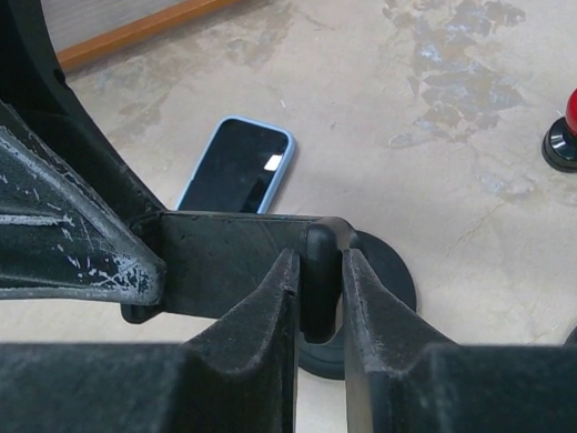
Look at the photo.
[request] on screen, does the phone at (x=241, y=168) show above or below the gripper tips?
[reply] The phone at (x=241, y=168) appears above the gripper tips in the image.
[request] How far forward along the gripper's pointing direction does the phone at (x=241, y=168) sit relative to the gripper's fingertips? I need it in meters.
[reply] 0.205 m along the approach axis.
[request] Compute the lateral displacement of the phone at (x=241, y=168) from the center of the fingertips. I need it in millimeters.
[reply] Approximately 72 mm to the left.
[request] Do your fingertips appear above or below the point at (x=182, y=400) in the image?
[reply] In the image, the fingertips are above the point at (x=182, y=400).
